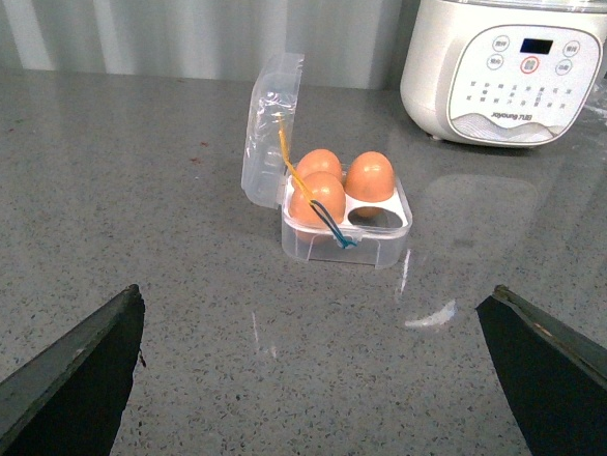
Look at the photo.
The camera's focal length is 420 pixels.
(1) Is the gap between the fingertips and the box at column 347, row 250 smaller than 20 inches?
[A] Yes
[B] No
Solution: A
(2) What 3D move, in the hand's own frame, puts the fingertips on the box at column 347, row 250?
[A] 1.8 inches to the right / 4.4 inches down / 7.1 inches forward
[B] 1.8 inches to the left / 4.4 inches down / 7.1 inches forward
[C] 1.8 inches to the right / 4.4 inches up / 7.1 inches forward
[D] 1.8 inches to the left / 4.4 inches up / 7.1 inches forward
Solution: A
